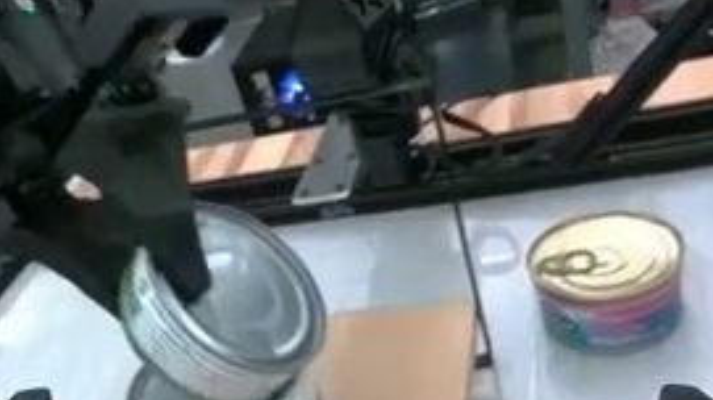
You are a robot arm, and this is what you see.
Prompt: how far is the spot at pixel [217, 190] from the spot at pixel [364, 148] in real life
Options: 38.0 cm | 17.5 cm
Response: 17.5 cm

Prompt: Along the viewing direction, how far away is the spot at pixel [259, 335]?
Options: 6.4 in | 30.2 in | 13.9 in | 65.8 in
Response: 13.9 in

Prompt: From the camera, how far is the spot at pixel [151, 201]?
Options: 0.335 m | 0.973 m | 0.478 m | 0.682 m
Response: 0.335 m

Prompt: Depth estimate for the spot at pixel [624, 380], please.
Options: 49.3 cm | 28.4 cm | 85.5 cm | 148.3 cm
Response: 49.3 cm

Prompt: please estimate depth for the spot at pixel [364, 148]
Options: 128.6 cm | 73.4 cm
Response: 73.4 cm

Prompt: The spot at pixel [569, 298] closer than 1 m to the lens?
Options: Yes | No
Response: Yes

